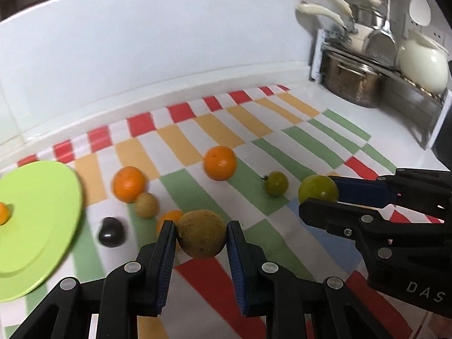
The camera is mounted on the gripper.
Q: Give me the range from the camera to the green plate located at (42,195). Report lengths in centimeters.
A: 23.6 centimeters
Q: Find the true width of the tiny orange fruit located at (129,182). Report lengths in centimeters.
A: 4.0 centimeters
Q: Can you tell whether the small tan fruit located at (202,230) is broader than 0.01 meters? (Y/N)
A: Y
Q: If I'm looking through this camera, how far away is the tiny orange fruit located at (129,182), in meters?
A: 0.224 meters
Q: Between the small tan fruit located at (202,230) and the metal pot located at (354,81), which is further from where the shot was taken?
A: the metal pot
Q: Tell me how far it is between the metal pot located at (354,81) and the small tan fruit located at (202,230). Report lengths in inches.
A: 22.1 inches
